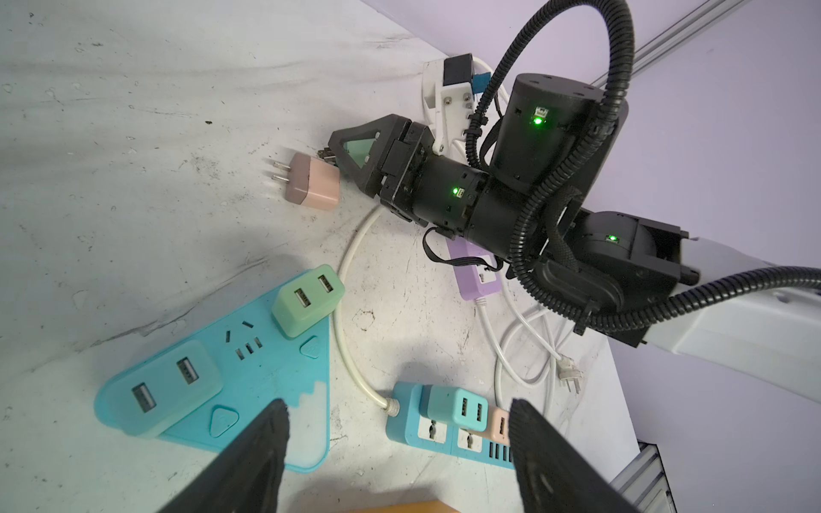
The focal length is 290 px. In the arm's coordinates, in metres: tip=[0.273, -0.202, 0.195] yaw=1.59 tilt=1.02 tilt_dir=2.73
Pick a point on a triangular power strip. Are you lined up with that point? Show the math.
Triangular power strip: at (266, 381)
Where the gripper would land if lowered vertically: (274, 402)
Gap right in the picture ~ -0.018 m
Gap up in the picture ~ 0.014 m
Picture right, in the arm's axes = (cos(yaw), sin(yaw)) = (cos(1.59), sin(1.59)) = (-0.019, 1.000)
Picture up, in the arm's axes = (-sin(yaw), cos(yaw)) = (-1.000, -0.019)
Move = gap right * picture right + gap up * picture up = -0.018 * (-0.019, 1.000) + 0.014 * (-1.000, -0.019) = (-0.014, -0.018) m
Goal = tip + move = (0.273, -0.202) + (-0.014, -0.018) = (0.259, -0.220) m
Distance to move = sqrt((-0.014)**2 + (-0.018)**2) = 0.023 m
Lined up (within 0.02 m)? 0.023 >= 0.02, so no
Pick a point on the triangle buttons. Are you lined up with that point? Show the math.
Triangle buttons: at (225, 420)
Where the gripper would land if lowered vertically: (274, 402)
Gap right in the picture ~ -0.037 m
Gap up in the picture ~ -0.007 m
Picture right, in the arm's axes = (cos(yaw), sin(yaw)) = (cos(1.59), sin(1.59)) = (-0.019, 1.000)
Picture up, in the arm's axes = (-sin(yaw), cos(yaw)) = (-1.000, -0.019)
Move = gap right * picture right + gap up * picture up = -0.037 * (-0.019, 1.000) + (-0.007) * (-1.000, -0.019) = (0.008, -0.037) m
Goal = tip + move = (0.273, -0.202) + (0.008, -0.037) = (0.281, -0.239) m
Distance to move = sqrt(0.008**2 + (-0.037)**2) = 0.038 m
Lined up (within 0.02 m)? 0.038 >= 0.02, so no
